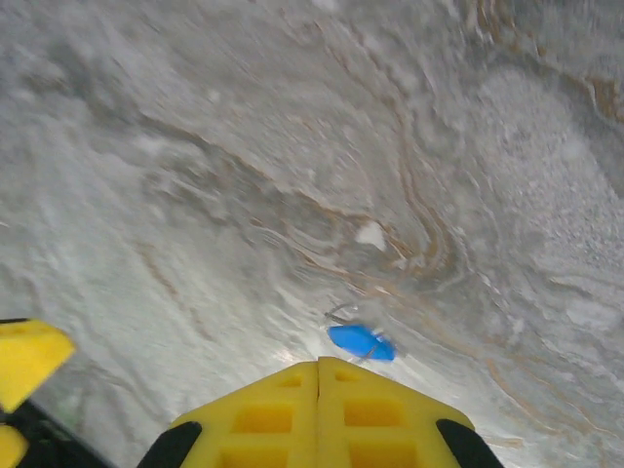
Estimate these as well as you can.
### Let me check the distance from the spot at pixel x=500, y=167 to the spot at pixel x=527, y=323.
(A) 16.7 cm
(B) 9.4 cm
(B)

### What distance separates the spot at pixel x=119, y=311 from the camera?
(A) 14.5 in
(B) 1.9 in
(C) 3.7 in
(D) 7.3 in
(A)

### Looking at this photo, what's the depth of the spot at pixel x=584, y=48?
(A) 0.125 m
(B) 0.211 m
(B)

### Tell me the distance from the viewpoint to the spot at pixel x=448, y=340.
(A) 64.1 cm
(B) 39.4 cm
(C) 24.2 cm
(C)

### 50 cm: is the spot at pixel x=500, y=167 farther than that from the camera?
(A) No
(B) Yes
(A)

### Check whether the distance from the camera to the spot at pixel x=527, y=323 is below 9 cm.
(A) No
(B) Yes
(A)

